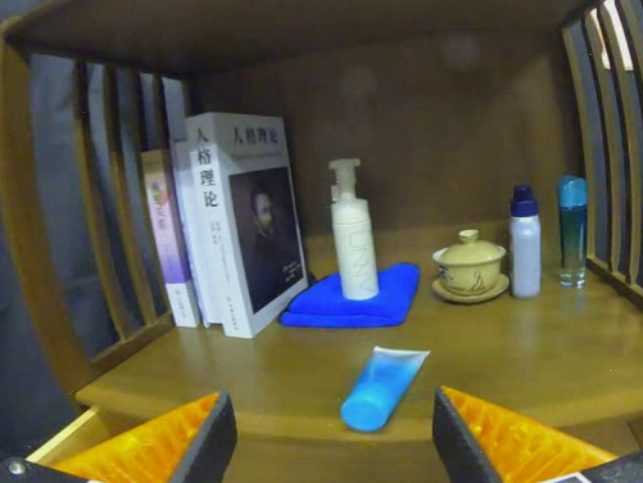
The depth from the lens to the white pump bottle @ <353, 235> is 47.4 cm.
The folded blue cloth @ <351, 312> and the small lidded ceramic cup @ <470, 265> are 14.0 cm apart.
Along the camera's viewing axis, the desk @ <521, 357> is 31.7 cm out.
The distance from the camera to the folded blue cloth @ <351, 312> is 44.2 cm.
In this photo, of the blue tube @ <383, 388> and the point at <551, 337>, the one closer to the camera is the blue tube @ <383, 388>.
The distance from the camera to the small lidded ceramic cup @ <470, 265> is 42.7 cm.
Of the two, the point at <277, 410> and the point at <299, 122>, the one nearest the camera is the point at <277, 410>.
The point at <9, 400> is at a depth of 69.7 cm.
